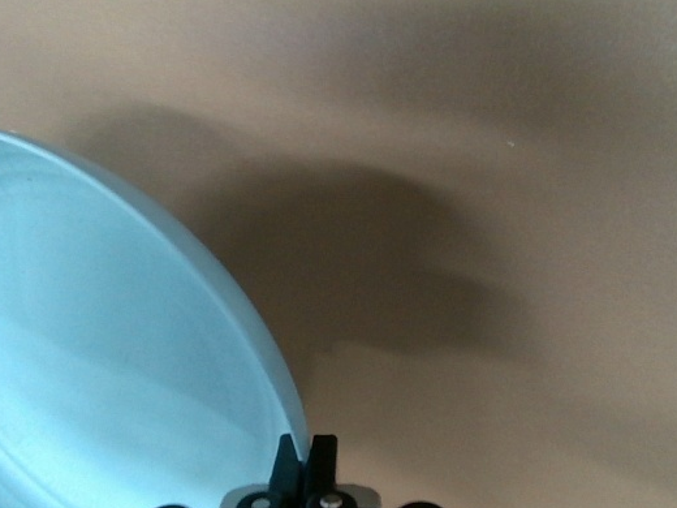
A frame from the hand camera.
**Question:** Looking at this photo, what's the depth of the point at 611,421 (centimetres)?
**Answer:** Along the camera's viewing axis, the point at 611,421 is 19.1 cm out.

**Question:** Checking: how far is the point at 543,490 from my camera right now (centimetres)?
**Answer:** Measured from the camera, the point at 543,490 is 21.5 cm away.

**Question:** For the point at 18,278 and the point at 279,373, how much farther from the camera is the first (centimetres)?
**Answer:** The point at 18,278 is more remote from the camera than the point at 279,373 by 4.6 cm.

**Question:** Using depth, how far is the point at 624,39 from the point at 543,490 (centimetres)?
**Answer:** The point at 624,39 and the point at 543,490 sit about 18.0 cm from each other.

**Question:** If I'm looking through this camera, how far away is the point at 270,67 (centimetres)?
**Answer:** The estimated depth of the point at 270,67 from the camera is 19.4 cm.

